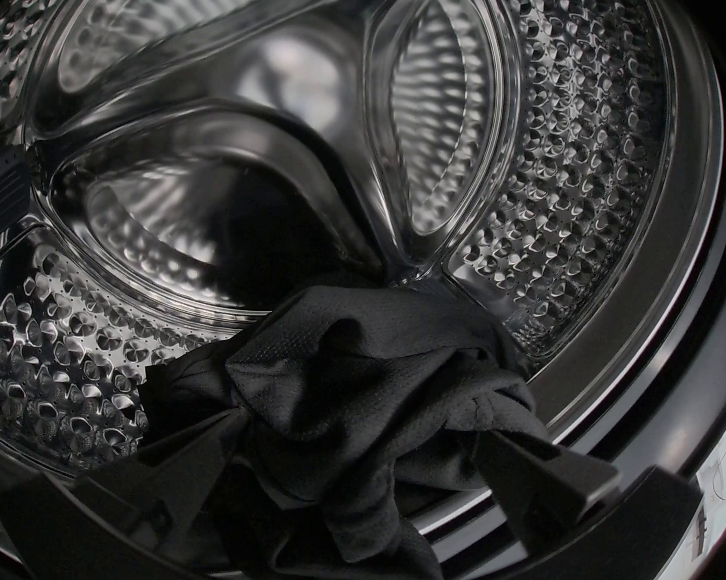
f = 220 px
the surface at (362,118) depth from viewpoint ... 14 cm.
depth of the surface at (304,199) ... 17 cm.
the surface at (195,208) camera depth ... 14 cm.
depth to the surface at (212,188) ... 14 cm.
